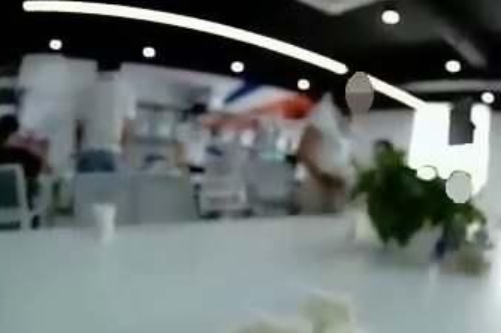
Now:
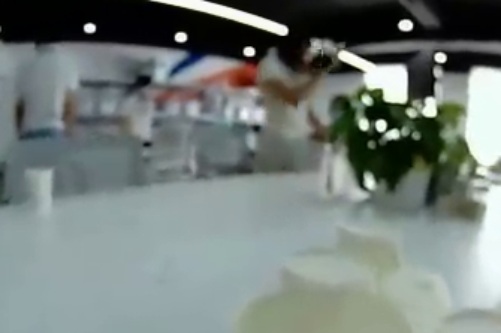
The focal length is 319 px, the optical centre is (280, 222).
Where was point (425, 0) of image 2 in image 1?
[471, 40]
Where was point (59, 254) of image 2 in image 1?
[121, 280]
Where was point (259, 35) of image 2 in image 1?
[313, 69]
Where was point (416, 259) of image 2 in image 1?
[395, 311]
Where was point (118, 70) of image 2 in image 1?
[175, 95]
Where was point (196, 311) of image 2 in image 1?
[216, 332]
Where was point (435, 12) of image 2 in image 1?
[482, 51]
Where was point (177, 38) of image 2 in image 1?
[233, 67]
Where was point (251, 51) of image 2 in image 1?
[306, 84]
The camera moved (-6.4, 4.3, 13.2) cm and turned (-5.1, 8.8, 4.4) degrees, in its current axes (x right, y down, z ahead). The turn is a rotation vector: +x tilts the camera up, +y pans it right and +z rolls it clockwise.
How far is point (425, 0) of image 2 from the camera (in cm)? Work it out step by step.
Same point in image 1: (471, 40)
Lens distortion: too large to triangulate
Depth by eye ≈ 291.0 cm
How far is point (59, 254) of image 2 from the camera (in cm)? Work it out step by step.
Same point in image 1: (121, 280)
Lens distortion: too large to triangulate
Depth by eye ≈ 35.6 cm
